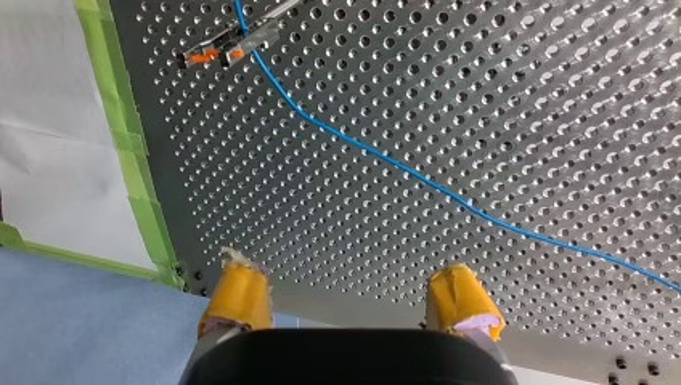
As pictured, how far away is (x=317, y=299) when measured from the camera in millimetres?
592

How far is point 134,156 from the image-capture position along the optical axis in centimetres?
54.5

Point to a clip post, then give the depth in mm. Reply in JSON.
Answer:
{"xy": [233, 47], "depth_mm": 247}

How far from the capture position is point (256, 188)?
1.694ft

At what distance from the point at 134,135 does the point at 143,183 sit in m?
0.06

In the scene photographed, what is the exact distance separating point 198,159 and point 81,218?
0.811 feet

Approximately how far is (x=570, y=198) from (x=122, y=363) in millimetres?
760

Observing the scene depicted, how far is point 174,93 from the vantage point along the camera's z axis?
0.48m

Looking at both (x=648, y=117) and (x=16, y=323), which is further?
(x=16, y=323)

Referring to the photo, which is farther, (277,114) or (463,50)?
(277,114)

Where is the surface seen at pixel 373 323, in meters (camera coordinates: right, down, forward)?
(0.037, 0.141, 0.582)

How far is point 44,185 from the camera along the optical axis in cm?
64.1

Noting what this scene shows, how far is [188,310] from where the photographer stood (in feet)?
2.65

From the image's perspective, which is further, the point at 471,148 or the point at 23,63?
the point at 23,63

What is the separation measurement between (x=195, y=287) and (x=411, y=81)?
42.2 cm

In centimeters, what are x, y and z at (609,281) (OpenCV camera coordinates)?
(24.6, 6.9, 44.8)

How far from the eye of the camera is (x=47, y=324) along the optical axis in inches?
32.59

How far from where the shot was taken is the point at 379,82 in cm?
40.4

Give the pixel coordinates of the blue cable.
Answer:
(448, 193)
